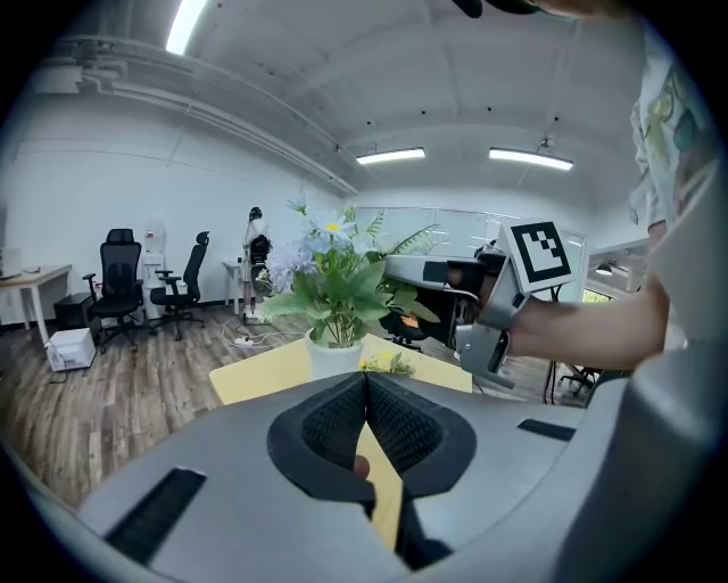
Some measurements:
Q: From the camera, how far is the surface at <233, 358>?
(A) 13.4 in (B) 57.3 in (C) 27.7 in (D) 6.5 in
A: (B)
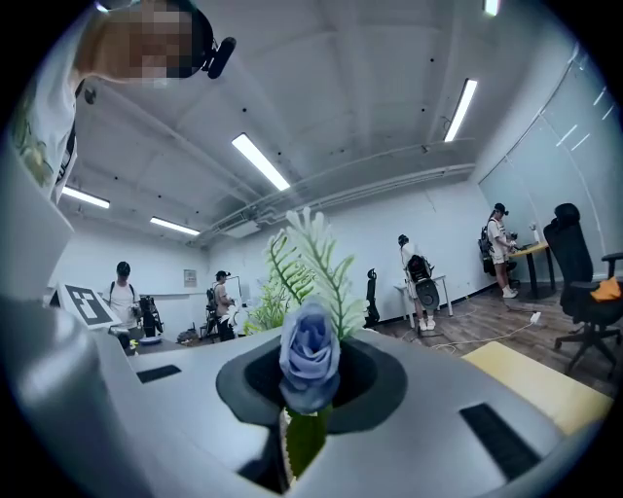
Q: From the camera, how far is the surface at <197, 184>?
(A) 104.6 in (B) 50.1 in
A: (A)
